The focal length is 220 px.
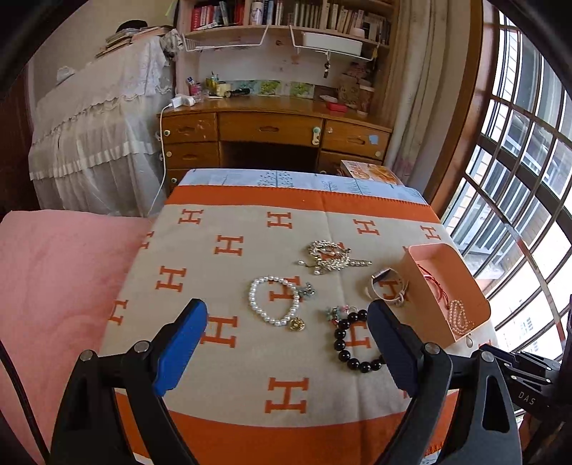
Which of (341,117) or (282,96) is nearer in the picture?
(341,117)

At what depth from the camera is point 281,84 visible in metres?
1.180

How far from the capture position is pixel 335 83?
1135 mm

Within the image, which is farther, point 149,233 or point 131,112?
point 131,112

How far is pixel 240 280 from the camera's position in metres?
0.313

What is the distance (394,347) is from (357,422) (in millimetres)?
196

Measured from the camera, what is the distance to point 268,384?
0.214 meters

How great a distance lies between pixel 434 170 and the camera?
776 mm

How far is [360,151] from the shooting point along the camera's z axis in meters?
0.974

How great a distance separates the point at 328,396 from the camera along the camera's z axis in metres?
0.206

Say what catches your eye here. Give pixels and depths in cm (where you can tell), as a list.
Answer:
- white pearl bracelet (256, 300)
- wooden desk (271, 132): 93.8 cm

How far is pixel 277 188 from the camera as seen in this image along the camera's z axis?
1.604ft

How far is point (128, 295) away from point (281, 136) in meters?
0.926

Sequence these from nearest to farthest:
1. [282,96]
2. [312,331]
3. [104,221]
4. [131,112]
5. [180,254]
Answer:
[312,331] < [180,254] < [104,221] < [131,112] < [282,96]

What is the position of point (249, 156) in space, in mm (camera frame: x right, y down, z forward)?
(-183, -451, 1080)

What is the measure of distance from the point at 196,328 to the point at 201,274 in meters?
0.231

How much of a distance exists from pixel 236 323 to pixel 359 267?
21.2 centimetres

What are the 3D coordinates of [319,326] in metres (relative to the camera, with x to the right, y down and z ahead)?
(0.046, 0.109, 0.272)
